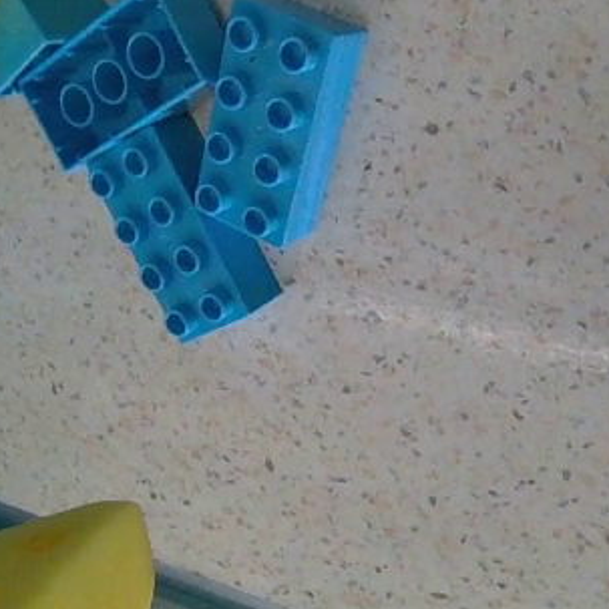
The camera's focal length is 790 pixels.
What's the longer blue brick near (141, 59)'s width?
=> The longer blue brick near (141, 59) is approximately 3.2 cm in width.
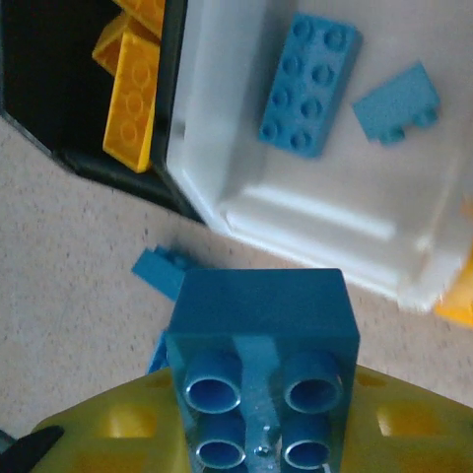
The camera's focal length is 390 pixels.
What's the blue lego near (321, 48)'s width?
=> The blue lego near (321, 48) is approximately 3.4 cm in width.
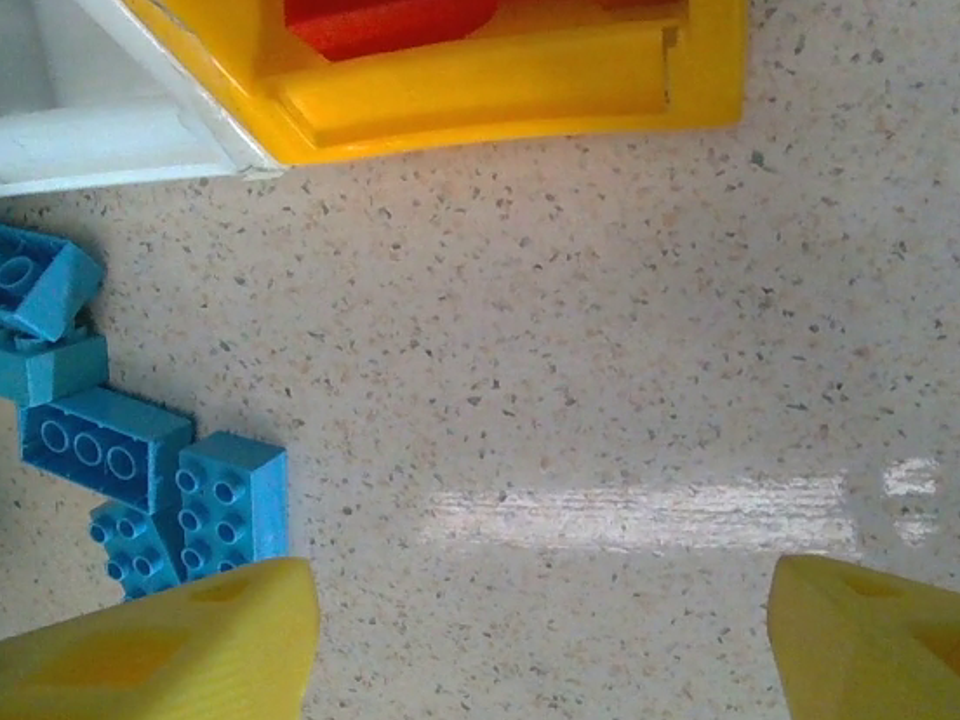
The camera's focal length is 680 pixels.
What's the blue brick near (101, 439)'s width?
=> The blue brick near (101, 439) is approximately 3.6 cm in width.
